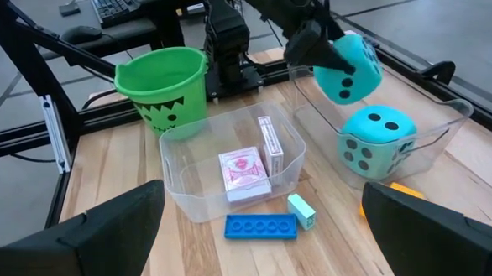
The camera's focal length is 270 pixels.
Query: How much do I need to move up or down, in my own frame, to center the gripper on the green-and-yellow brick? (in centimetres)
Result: Down by 15.2 cm.
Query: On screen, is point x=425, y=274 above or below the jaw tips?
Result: Below.
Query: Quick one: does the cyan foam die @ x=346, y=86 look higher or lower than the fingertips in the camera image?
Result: Higher.
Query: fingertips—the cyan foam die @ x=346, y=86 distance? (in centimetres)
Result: Roughly 38.3 cm.
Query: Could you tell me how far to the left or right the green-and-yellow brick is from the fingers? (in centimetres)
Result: Right by 7.1 cm.
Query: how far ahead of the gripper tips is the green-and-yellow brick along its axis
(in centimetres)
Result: Roughly 21.5 cm.
